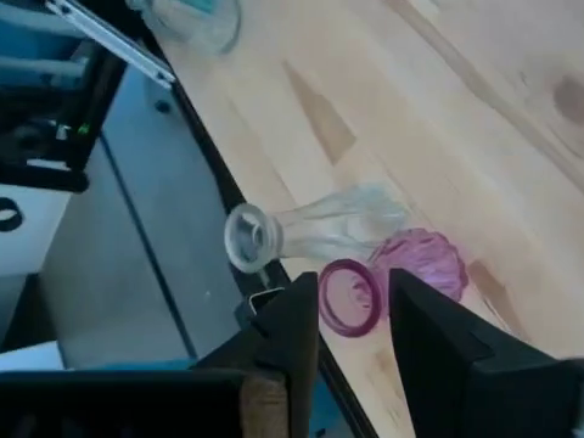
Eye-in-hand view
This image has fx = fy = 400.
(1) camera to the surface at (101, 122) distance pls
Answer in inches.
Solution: Approximately 24.8 in
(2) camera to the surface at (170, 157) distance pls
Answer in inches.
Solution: Approximately 86.4 in
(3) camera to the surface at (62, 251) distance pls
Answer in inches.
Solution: Approximately 132.1 in
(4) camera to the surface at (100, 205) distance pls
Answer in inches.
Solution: Approximately 111.1 in
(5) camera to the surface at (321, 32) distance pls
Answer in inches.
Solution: Approximately 13.1 in
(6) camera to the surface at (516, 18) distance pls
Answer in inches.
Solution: Approximately 9.0 in
